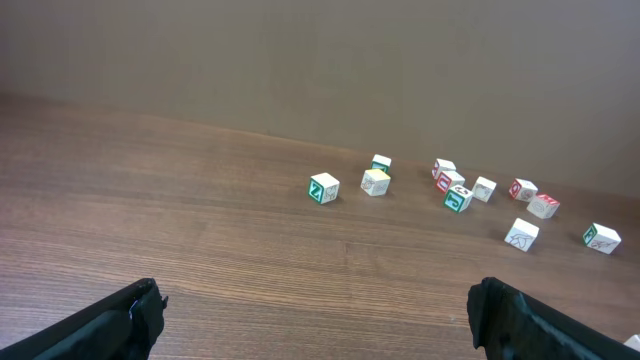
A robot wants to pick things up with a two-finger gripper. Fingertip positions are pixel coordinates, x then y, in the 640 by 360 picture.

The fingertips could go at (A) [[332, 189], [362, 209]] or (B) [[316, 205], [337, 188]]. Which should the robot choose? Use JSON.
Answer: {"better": "B", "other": "finger_hits_object"}

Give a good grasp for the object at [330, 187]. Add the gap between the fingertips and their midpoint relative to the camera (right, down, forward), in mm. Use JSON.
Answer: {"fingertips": [[307, 181], [339, 206]], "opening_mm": 71, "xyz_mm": [3, 18, 464]}

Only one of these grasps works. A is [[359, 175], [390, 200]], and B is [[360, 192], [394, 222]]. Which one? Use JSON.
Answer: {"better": "A", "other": "misses"}

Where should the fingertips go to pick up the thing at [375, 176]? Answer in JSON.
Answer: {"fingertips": [[360, 175], [388, 199]]}

